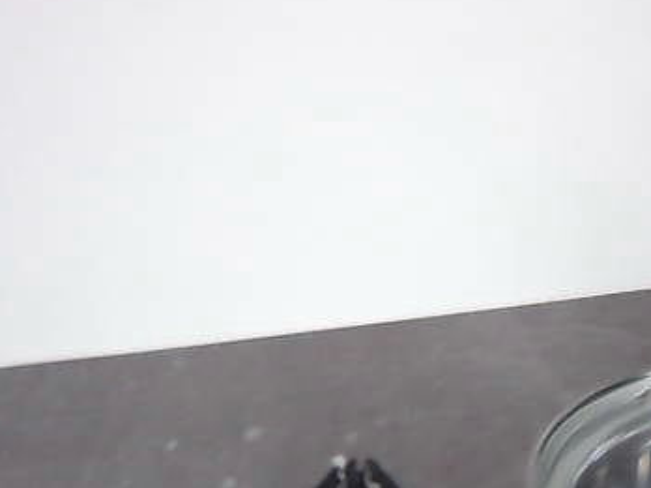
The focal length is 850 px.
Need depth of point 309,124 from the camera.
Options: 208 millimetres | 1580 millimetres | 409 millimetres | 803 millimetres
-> 803 millimetres
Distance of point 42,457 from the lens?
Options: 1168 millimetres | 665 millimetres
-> 665 millimetres
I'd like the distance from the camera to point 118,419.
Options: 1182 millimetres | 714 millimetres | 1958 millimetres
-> 714 millimetres
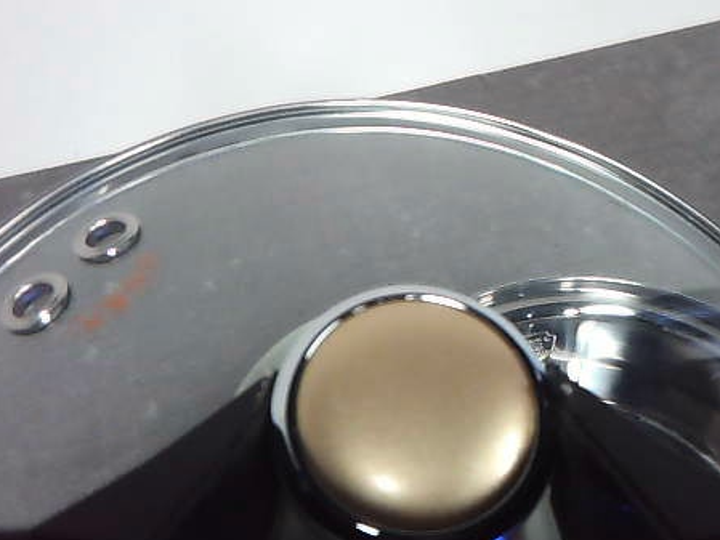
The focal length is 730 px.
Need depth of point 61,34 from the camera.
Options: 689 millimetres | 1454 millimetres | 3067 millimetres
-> 689 millimetres
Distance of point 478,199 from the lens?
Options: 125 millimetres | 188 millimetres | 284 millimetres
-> 188 millimetres
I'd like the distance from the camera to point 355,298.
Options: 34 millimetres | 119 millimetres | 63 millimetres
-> 119 millimetres
